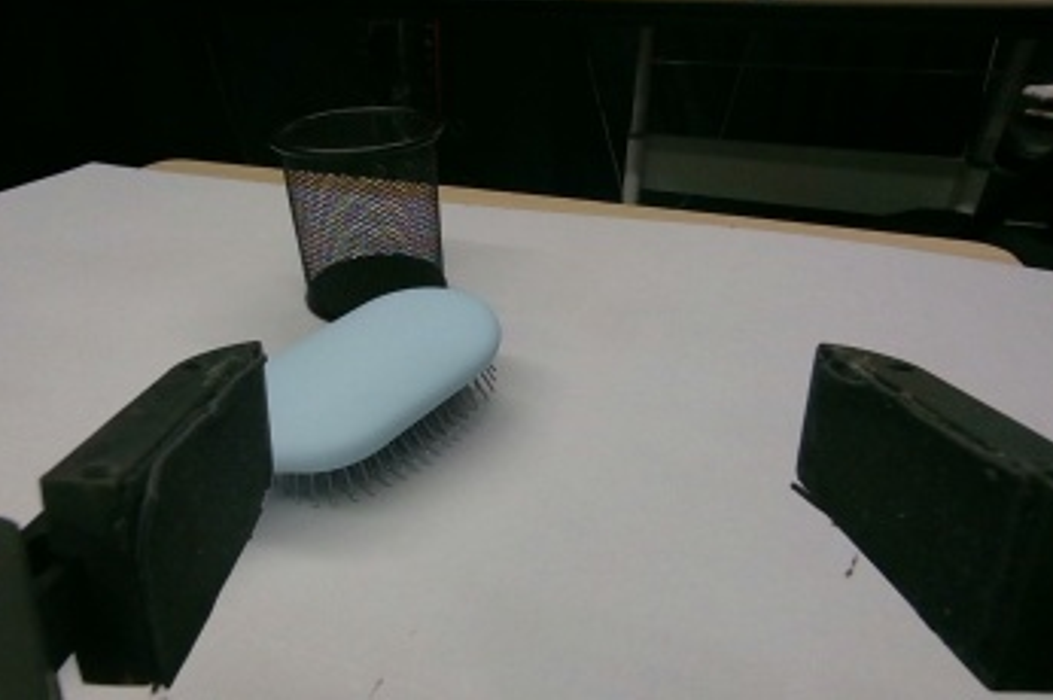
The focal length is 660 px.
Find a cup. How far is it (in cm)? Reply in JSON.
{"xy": [360, 229], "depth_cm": 33.1}
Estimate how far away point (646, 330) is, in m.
0.351
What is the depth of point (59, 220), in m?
0.510
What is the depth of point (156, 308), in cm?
38.2
